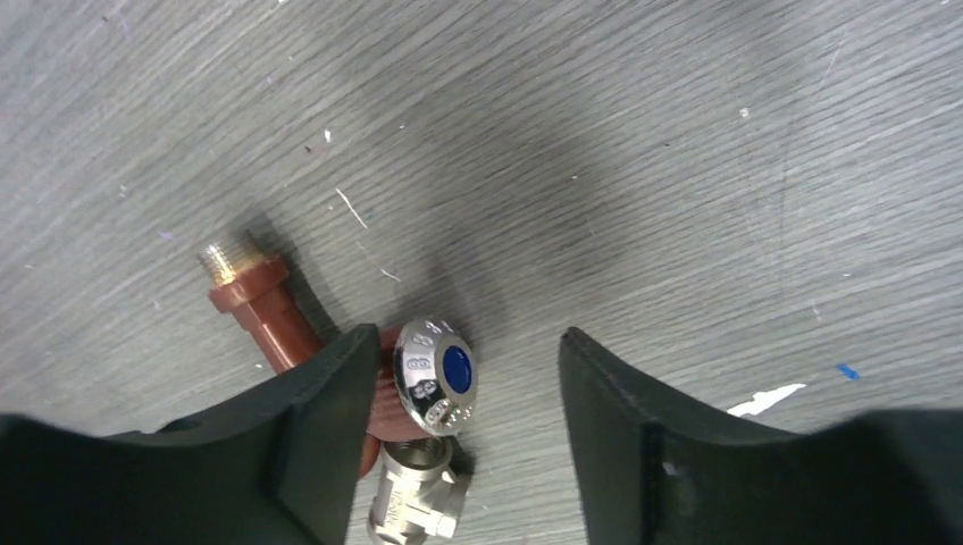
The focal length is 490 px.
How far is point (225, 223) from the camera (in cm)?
18.3
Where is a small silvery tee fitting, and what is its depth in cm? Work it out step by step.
Location: (419, 500)
Opposite edges: (378, 491), (466, 491)
Apparent size = 466 − 378 = 88 px
Actual size ≈ 3.3 cm
Depth = focal length × actual size / apparent size = 490 × 3.3 / 88 = 18.4 cm
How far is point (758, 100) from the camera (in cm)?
12.9
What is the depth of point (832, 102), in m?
0.125
